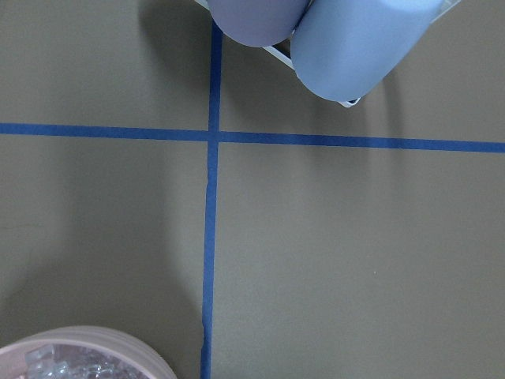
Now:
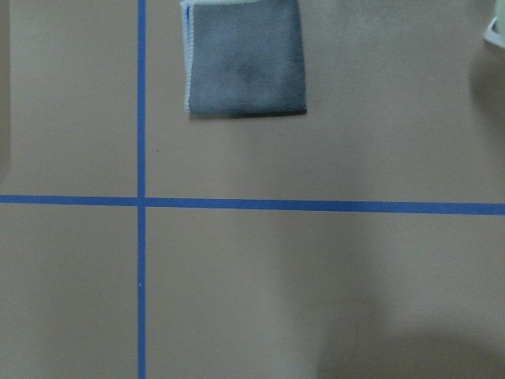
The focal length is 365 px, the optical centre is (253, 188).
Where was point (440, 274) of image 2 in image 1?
[109, 195]
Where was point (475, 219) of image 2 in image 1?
[139, 143]
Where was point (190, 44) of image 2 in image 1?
out of view
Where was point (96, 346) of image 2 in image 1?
out of view
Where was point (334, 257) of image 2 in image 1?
[7, 182]
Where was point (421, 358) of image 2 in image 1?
[92, 277]
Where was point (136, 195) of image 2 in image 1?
out of view
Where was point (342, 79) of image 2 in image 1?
out of view
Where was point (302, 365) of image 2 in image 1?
out of view
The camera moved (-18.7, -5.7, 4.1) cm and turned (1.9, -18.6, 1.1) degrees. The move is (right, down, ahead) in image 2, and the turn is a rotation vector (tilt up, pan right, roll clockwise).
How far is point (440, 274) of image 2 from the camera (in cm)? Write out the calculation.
Match in image 1: (109, 195)
Lens distortion: small
Corrected for the turn = (109, 195) rotated by (-1.9, 18.6, -1.1) degrees = (234, 208)
Parallax in x = 234 − 440 = -206 px
Pixels from centre = 234 − 253 = -19 px
Depth = (focal length × move right − pixels from centre × move ahead) ÷ parallax = (365 × (-18.7) − (-19) × 4.1) ÷ (-206) = (-6825.5 − (-77.9)) ÷ (-206) = -6747.6 ÷ (-206) = 32.8 cm
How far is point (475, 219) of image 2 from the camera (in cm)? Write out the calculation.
Match in image 1: (139, 143)
Lens distortion: small
Corrected for the turn = (139, 143) rotated by (-1.9, 18.6, -1.1) degrees = (260, 158)
Parallax in x = 260 − 475 = -215 px
Pixels from centre = 260 − 253 = 7 px
Depth = (focal length × move right − pixels from centre × move ahead) ÷ parallax = (365 × (-18.7) − 7 × 4.1) ÷ (-215) = (-6825.5 − 28.7) ÷ (-215) = -6854.2 ÷ (-215) = 31.9 cm
